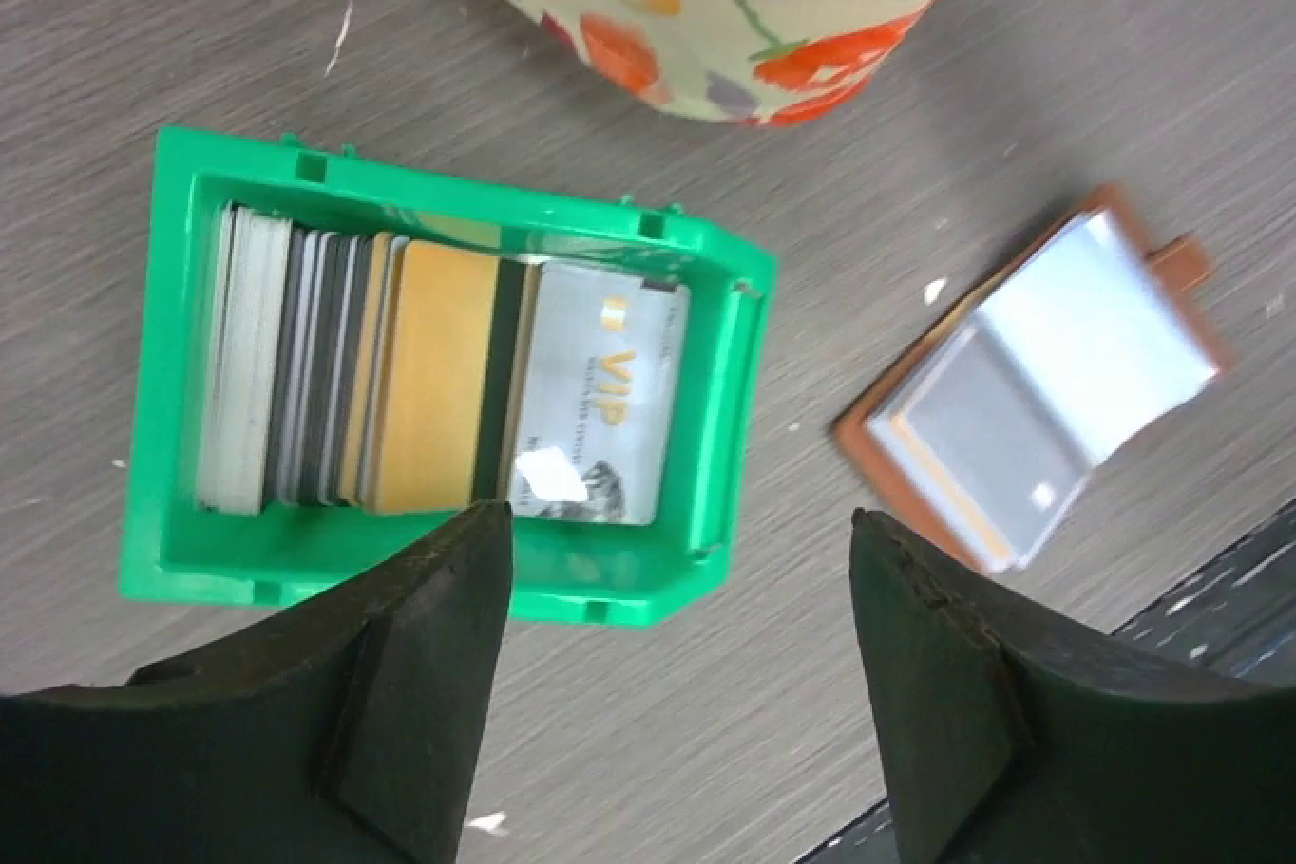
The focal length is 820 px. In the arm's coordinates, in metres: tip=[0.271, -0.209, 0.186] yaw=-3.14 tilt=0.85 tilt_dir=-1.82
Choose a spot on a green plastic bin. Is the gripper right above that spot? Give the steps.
Green plastic bin: pixel (605, 574)
Where the gripper would land: (568, 438)
Gap right in the image ≈ 0.006 m
Gap up in the image ≈ -0.039 m
Image right, in the arm's axes = (cos(yaw), sin(yaw)) = (cos(-3.14), sin(-3.14)) = (-1.000, -0.002)
Image up, in the arm's axes = (-sin(yaw), cos(yaw)) = (0.002, -1.000)
Move = gap right × image right + gap up × image up = 0.006 × (-1.000, -0.002) + (-0.039) × (0.002, -1.000) = (-0.006, 0.039) m
Goal = tip + move = (0.271, -0.209) + (-0.006, 0.039) = (0.265, -0.170) m
Distance to move = √((-0.006)² + 0.039²) = 0.039 m
Lined up (within 0.02 m)? 0.039 ≥ 0.02, so no
